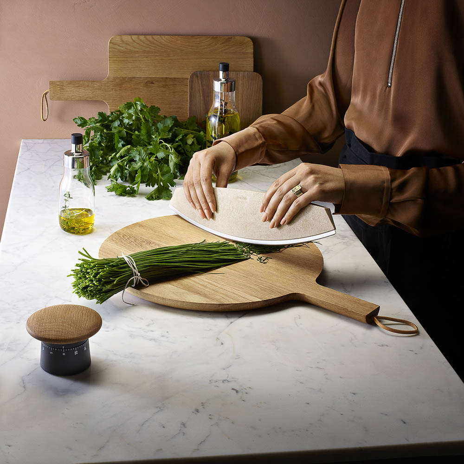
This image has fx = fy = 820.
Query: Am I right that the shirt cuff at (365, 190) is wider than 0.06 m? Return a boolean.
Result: True
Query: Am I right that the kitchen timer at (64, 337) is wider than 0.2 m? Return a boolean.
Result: False
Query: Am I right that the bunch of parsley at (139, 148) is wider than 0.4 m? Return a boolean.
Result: False
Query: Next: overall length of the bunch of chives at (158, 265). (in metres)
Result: 0.40
